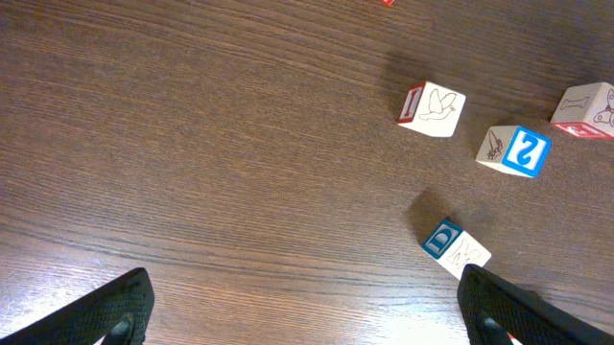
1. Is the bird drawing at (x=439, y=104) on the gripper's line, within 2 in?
No.
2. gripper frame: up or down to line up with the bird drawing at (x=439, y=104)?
up
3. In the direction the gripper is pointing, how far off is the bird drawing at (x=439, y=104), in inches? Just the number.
5.5
